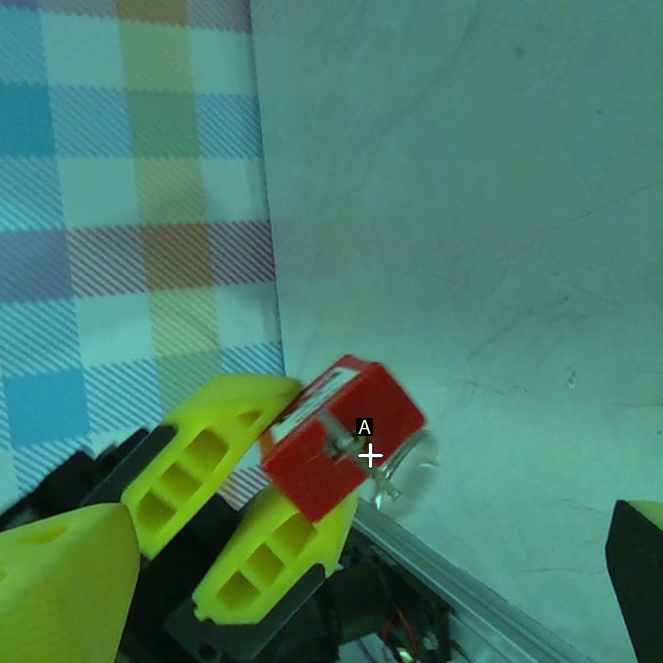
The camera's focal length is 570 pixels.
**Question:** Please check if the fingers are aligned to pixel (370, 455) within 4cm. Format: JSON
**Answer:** {"value": true}

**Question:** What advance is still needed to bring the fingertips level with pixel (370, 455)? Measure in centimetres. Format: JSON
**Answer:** {"value_cm": 3.9}

